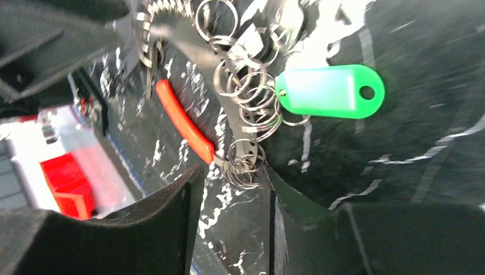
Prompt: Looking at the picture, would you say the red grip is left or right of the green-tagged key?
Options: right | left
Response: left

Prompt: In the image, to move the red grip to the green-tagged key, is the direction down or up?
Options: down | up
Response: up

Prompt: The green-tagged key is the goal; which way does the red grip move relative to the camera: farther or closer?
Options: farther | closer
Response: closer

